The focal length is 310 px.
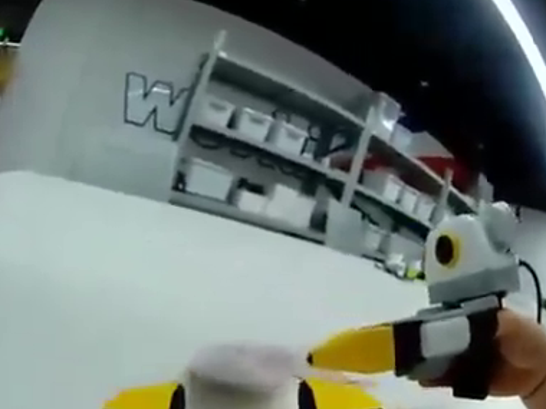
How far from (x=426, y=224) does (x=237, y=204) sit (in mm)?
2425

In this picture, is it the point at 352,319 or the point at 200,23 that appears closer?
the point at 352,319

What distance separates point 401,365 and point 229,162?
116.00 inches

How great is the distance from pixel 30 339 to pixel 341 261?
1.023 meters

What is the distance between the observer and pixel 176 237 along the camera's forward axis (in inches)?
23.42

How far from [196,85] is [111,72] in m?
0.823

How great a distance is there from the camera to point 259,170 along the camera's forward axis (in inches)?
124.48

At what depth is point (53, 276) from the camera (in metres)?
0.240

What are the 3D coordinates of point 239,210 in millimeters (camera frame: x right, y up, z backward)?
(-278, -46, -2514)

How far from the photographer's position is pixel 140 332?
214mm

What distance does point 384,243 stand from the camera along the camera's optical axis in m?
3.250

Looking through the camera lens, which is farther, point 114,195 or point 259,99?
point 259,99

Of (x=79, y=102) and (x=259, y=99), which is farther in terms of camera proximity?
(x=259, y=99)

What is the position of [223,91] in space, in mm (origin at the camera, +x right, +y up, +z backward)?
(-457, 1126, -2827)

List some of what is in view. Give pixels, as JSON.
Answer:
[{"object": "bag", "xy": [242, 369]}]

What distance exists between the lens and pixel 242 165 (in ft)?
10.074

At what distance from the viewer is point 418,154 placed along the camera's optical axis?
12.592 ft

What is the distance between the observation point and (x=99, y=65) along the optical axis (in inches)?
88.40
